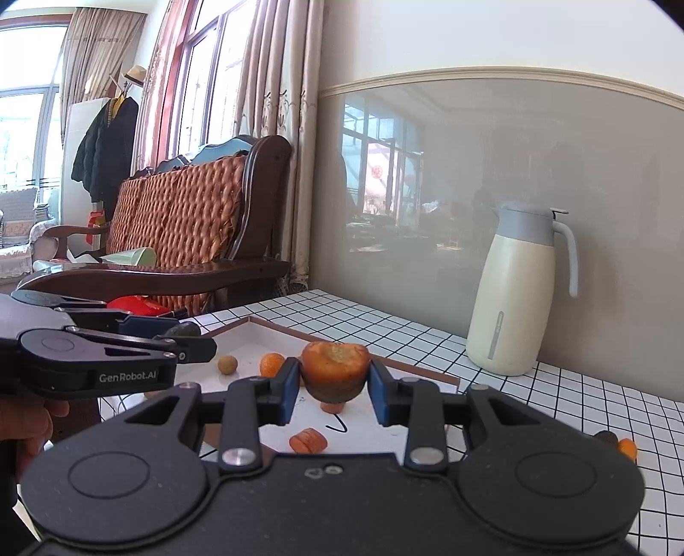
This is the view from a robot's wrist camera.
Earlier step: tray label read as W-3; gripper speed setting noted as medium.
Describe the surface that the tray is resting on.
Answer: A white surface with a black grid pattern
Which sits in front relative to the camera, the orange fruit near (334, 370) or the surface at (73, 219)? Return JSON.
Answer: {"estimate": "orange fruit near (334, 370)"}
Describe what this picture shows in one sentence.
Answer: A black gripper holds a round brownish-orange item above a white tray on a tiled-pattern table, with a cream jug, a tufted sofa and curtained windows in the room.
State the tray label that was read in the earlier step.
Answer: W-3
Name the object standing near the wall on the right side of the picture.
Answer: A cream jug with a grey top
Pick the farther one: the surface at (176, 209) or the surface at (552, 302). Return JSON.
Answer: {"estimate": "surface at (176, 209)"}
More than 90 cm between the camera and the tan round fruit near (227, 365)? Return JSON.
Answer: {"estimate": false}
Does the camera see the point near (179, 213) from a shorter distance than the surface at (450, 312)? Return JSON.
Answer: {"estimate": false}
